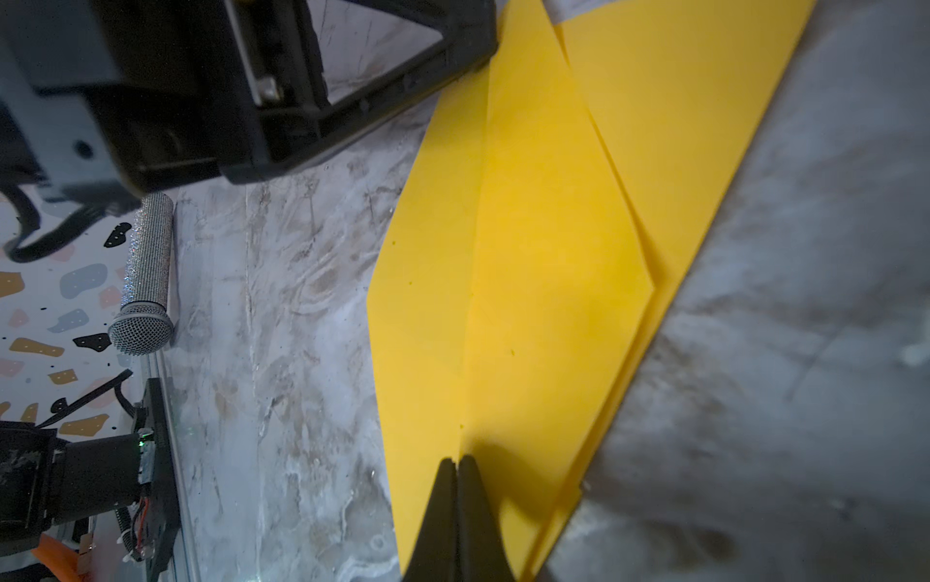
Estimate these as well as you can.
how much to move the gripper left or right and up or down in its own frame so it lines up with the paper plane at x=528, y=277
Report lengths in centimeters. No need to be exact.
2 cm right, then 5 cm up

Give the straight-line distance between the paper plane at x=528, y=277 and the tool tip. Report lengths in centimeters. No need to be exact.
~6 cm

